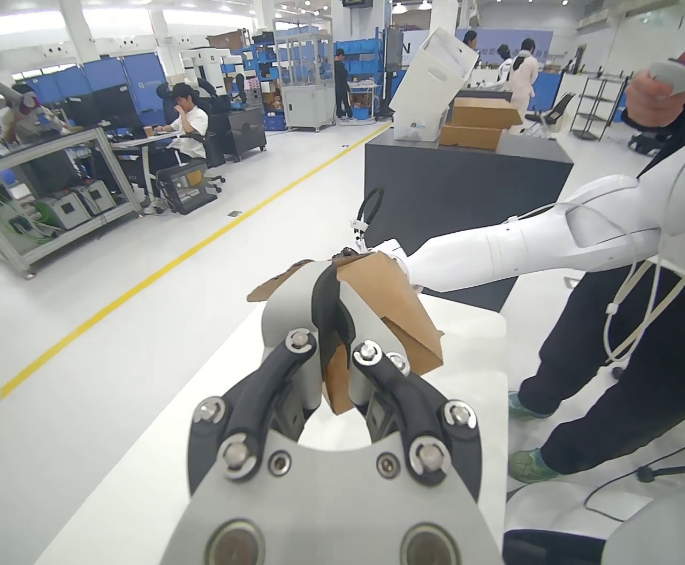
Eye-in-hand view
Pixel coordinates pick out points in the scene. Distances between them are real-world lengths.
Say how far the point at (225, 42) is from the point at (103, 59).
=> 2.76 m
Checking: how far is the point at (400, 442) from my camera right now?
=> 0.07 m
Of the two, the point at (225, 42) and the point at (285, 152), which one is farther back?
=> the point at (225, 42)
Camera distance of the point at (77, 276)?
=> 1.96 m
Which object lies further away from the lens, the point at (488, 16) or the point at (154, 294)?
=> the point at (488, 16)
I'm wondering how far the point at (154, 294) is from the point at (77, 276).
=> 0.87 m
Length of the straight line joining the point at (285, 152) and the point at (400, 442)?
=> 4.88 m
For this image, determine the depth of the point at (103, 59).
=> 4.84 m
